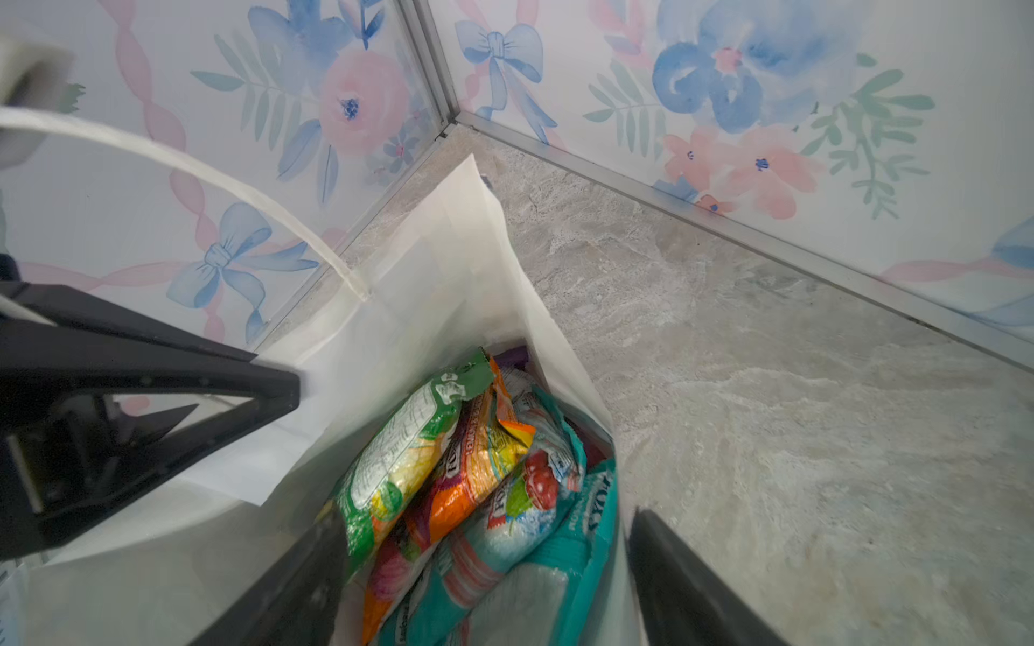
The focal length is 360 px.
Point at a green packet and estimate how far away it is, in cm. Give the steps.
Location: (378, 485)
Opposite edges: (374, 436), (428, 474)
Apparent size = sqrt((428 - 374)^2 + (474 - 436)^2) = 66 px
True size ≈ 3.4 cm
Distance from the camera = focal length * true size / apparent size = 360 * 3.4 / 66 = 18.5 cm
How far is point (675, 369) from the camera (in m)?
0.352
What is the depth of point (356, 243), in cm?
51.3
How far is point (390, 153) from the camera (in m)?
0.578
